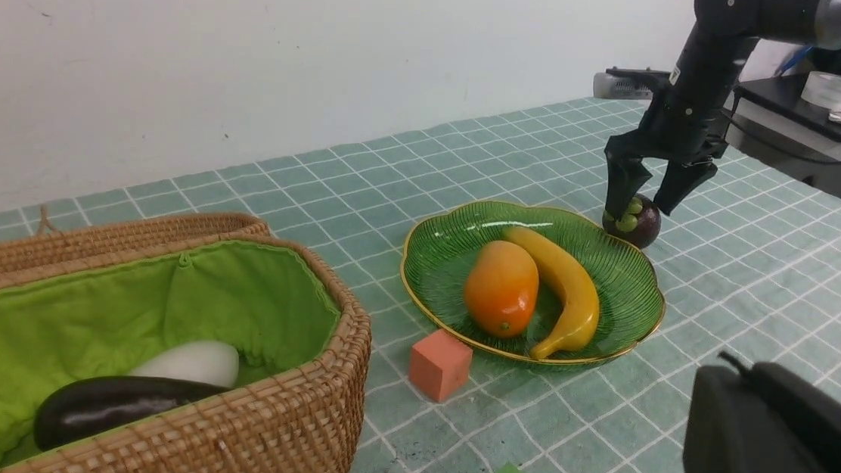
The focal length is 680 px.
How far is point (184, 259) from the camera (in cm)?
46.5
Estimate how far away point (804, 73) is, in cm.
142.3
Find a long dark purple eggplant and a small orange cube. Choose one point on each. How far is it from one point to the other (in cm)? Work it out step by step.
Long dark purple eggplant: pixel (100, 402), depth ≈ 37.5 cm
Small orange cube: pixel (440, 361), depth ≈ 54.1 cm
Gap across the image ≈ 17.7 cm
Depth gap = 54.1 − 37.5 = 16.6 cm
Straight-line distance = √(gap across the image² + depth gap²) = √(17.7² + 16.6²) = 24.3 cm
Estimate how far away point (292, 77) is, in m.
0.803
